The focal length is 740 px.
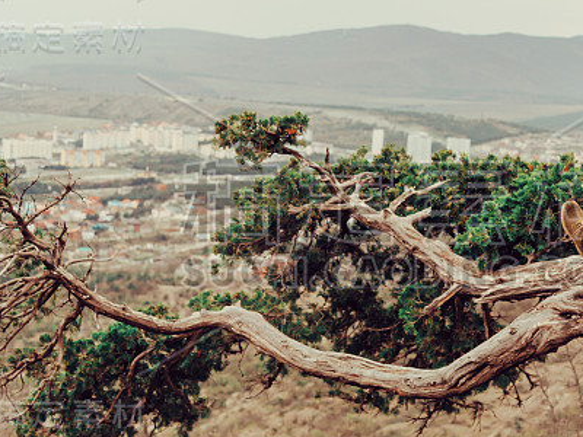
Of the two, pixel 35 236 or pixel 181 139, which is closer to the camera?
pixel 35 236

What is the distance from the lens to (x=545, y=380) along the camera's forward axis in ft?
48.6

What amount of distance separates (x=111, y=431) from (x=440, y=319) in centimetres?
341

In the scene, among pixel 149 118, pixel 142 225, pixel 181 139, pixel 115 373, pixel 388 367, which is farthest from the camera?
pixel 149 118

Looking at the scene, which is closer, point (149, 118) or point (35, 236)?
point (35, 236)

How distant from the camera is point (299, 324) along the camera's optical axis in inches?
315

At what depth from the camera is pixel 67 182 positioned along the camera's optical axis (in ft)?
20.0

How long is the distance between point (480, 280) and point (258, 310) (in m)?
2.79

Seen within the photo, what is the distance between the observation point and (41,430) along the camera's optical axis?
296 inches

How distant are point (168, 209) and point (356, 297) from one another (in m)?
19.1

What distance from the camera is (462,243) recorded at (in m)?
6.63

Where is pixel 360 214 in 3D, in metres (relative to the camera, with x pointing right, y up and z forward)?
(0.67, 0.04, 7.13)

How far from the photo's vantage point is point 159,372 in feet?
24.8

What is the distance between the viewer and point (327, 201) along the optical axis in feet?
25.1

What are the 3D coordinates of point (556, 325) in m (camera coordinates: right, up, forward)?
(1.72, -0.70, 4.63)

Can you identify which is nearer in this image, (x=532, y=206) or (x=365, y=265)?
(x=532, y=206)

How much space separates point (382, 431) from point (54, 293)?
412 inches

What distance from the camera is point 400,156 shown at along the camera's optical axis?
835cm

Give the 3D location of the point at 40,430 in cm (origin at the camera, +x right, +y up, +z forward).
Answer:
(-238, -204, 752)

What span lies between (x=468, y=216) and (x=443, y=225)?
366mm

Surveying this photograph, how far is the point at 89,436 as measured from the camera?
7471mm

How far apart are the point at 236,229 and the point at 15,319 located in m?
2.55

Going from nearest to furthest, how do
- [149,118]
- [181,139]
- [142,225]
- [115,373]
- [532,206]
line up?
[532,206] → [115,373] → [142,225] → [181,139] → [149,118]
